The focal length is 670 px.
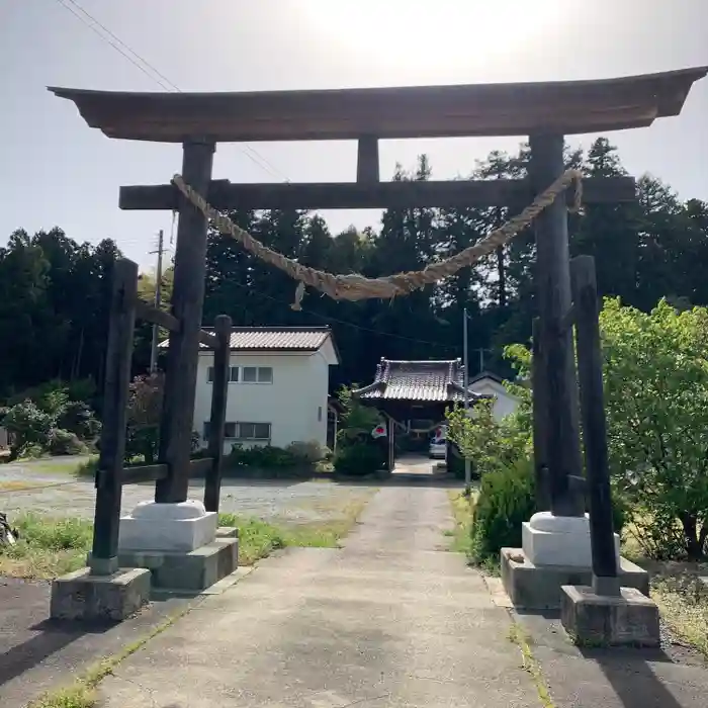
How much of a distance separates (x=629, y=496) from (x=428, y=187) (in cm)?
453

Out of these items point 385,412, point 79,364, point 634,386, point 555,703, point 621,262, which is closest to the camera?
point 555,703

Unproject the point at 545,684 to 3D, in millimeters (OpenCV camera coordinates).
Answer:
(962, 1658, 3373)

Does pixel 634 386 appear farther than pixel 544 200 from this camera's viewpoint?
Yes

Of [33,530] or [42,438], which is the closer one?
[33,530]

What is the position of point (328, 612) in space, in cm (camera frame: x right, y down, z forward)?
(-18, 179, 465)

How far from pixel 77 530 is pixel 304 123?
5560 mm

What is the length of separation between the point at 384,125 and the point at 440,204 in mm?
827

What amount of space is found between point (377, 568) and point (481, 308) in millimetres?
42733

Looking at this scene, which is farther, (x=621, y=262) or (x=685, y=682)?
(x=621, y=262)

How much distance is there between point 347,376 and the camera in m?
46.5

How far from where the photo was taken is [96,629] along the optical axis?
13.6 ft

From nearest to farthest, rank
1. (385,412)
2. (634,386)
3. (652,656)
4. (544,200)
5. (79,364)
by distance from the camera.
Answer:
(652,656), (544,200), (634,386), (385,412), (79,364)

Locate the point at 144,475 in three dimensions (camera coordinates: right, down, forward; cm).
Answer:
(-162, 94, 520)

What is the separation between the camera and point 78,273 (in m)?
45.8

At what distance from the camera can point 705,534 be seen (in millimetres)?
7602

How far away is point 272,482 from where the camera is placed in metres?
22.4

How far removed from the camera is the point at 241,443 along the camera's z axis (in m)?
27.2

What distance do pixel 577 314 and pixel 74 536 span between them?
623 cm

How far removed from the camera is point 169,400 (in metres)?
5.74

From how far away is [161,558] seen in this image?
206 inches

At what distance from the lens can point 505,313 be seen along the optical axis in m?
47.0

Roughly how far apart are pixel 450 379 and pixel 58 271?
99.4ft
